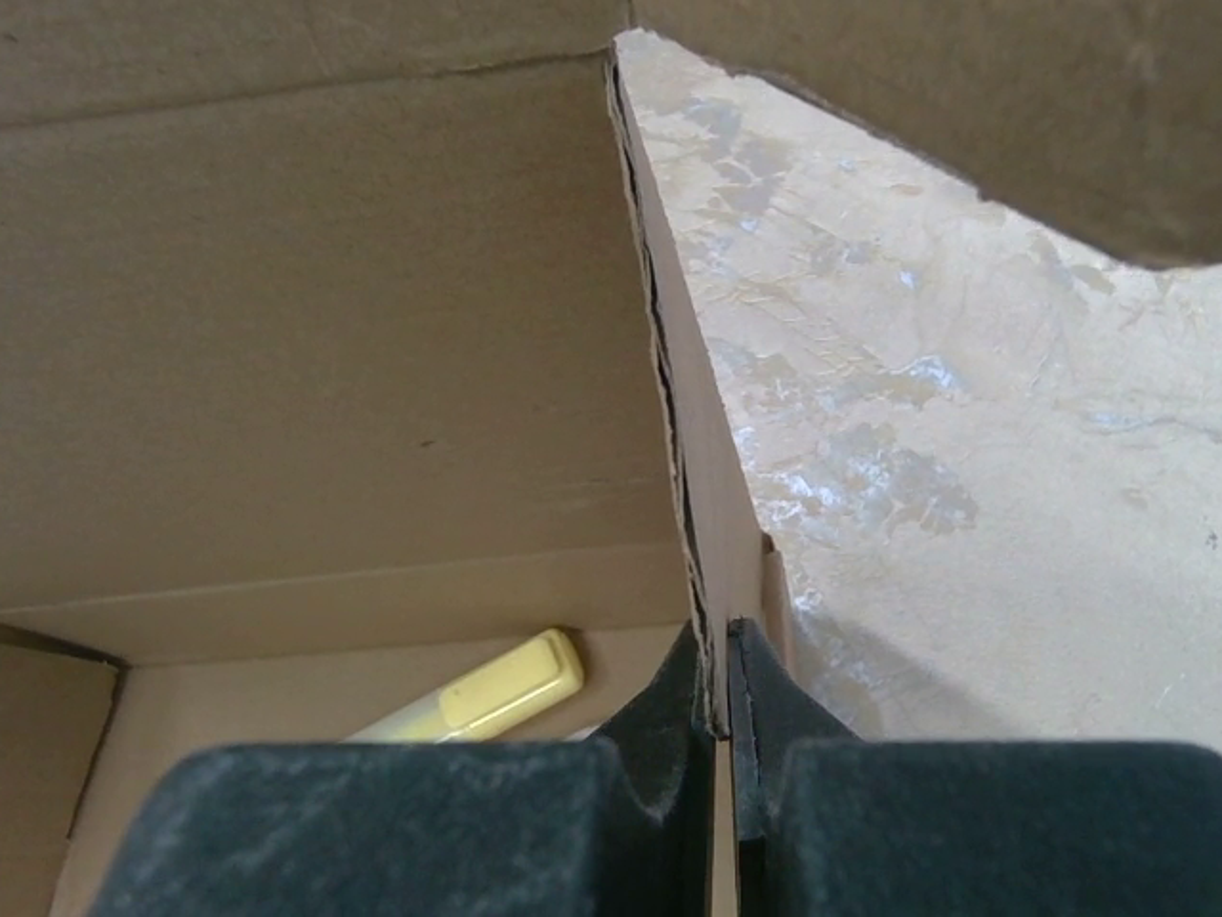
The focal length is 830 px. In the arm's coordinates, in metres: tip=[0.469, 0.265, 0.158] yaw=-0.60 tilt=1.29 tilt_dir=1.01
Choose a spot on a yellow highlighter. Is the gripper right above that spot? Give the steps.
Yellow highlighter: at (526, 679)
Where the gripper would land: (785, 743)
Error right in the picture ≈ -0.083 m
Error up in the picture ≈ 0.019 m
Picture right, in the arm's axes = (cos(yaw), sin(yaw)) = (cos(-0.60), sin(-0.60)) = (0.825, -0.565)
Picture up, in the arm's axes = (-sin(yaw), cos(yaw)) = (0.565, 0.825)
Move = error right * picture right + error up * picture up = -0.083 * (0.825, -0.565) + 0.019 * (0.565, 0.825) = (-0.058, 0.063) m
Goal = tip + move = (0.469, 0.265) + (-0.058, 0.063) = (0.411, 0.328) m
Length of the move = sqrt((-0.058)^2 + 0.063^2) = 0.086 m
Lined up (within 0.02 m)? 0.086 >= 0.02, so no
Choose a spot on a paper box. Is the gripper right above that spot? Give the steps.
Paper box: at (323, 438)
Where the gripper would land: (785, 743)
Error right in the picture ≈ -0.079 m
Error up in the picture ≈ 0.036 m
Picture right, in the arm's axes = (cos(yaw), sin(yaw)) = (cos(-0.60), sin(-0.60)) = (0.825, -0.565)
Picture up, in the arm's axes = (-sin(yaw), cos(yaw)) = (0.565, 0.825)
Move = error right * picture right + error up * picture up = -0.079 * (0.825, -0.565) + 0.036 * (0.565, 0.825) = (-0.045, 0.074) m
Goal = tip + move = (0.469, 0.265) + (-0.045, 0.074) = (0.424, 0.339) m
Length of the move = sqrt((-0.045)^2 + 0.074^2) = 0.087 m
Lined up (within 0.02 m)? 0.087 >= 0.02, so no
